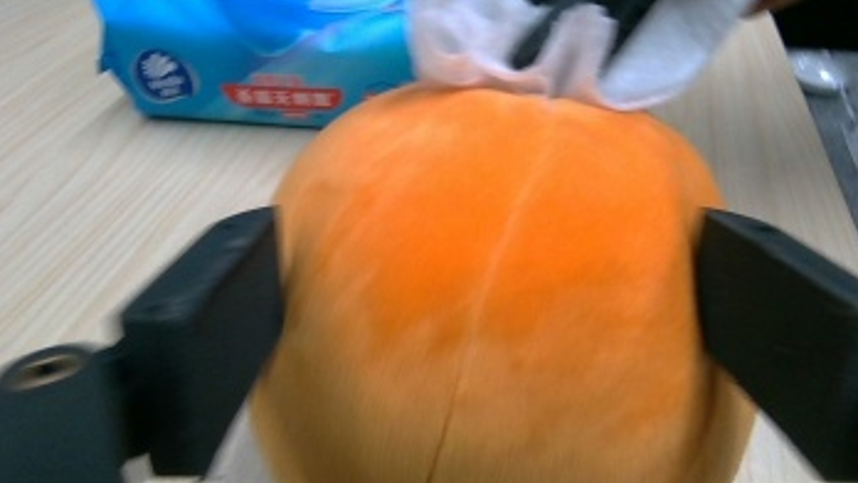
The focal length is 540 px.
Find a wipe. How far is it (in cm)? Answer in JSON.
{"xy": [472, 18], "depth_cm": 12.2}
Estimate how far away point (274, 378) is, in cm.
9.1
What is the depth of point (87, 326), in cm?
19.8
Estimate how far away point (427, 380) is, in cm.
7.7
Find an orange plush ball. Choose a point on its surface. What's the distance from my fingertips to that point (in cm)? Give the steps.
Where the fingertips would meet: at (462, 179), depth ~ 10.8 cm
Orange plush ball: at (491, 368), depth ~ 7.8 cm
Ahead = object depth - fingertip depth = 7.8 - 10.8 = -3.0 cm
Right of the fingertips ~ 0.3 cm
Down from the fingertips ~ 2.9 cm
Straight-line distance = sqrt(ahead**2 + right**2 + down**2) = sqrt((-3.0)**2 + 0.3**2 + 2.9**2) = 4.2 cm
